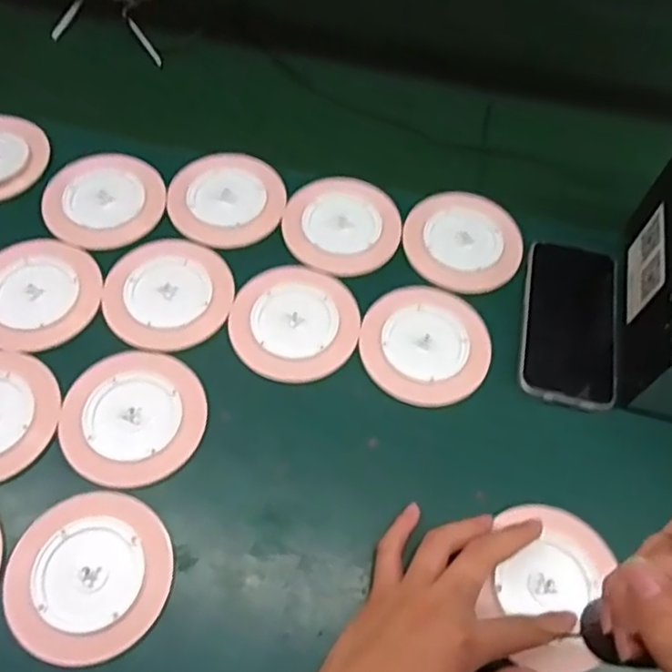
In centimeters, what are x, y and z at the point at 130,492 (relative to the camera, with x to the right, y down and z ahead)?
(-14.0, 10.6, 44.1)

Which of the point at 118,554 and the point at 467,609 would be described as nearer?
the point at 467,609

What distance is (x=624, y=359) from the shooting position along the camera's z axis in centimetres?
50.1

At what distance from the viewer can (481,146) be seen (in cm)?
63.9

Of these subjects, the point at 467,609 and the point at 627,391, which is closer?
the point at 467,609

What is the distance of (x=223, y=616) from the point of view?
40.6cm

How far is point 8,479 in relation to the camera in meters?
0.443

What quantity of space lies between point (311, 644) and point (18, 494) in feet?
0.718

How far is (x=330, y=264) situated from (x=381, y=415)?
0.459ft

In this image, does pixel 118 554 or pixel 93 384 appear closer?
pixel 118 554

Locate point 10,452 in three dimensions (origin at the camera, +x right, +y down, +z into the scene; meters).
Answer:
(-0.225, 0.080, 0.447)

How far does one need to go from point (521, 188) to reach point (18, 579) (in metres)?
0.510

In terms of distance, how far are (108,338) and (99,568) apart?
6.70 inches

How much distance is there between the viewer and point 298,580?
1.384ft

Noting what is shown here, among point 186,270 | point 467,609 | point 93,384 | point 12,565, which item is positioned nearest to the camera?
point 467,609

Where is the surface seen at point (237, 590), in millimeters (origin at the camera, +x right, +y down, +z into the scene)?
(-64, 164, 417)

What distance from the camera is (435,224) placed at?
22.13 inches

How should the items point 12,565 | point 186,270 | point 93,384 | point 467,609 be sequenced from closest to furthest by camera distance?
1. point 467,609
2. point 12,565
3. point 93,384
4. point 186,270

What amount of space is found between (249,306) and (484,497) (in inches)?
9.06

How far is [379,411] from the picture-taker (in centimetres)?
48.3

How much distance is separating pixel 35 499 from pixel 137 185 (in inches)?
10.92

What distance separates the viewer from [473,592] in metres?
0.377

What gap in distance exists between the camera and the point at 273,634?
0.401 metres
